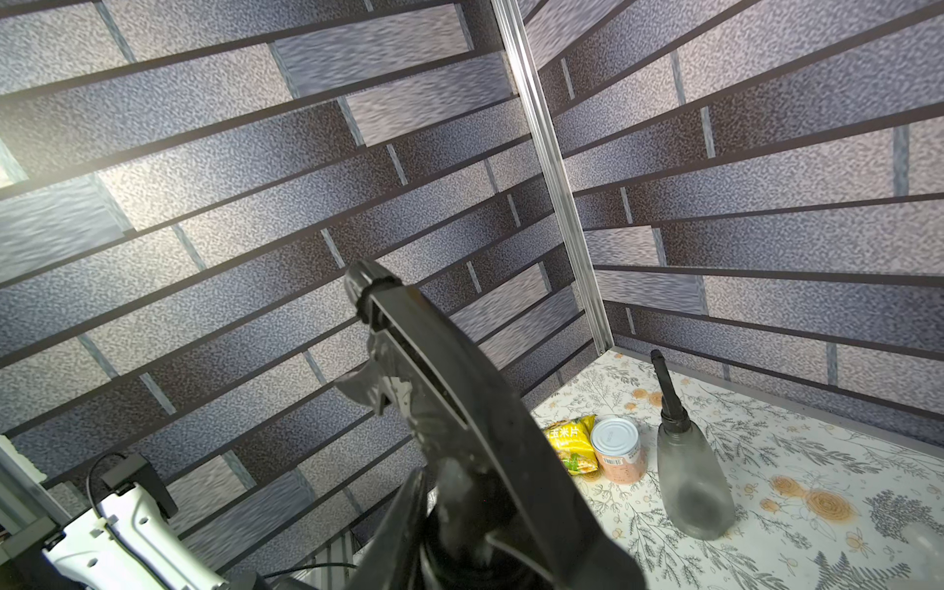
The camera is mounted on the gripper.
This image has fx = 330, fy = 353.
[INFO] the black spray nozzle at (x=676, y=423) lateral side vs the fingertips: right
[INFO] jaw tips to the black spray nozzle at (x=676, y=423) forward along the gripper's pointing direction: 0.234 m
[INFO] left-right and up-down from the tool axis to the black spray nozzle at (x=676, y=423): 0.239 m to the right and 0.217 m down
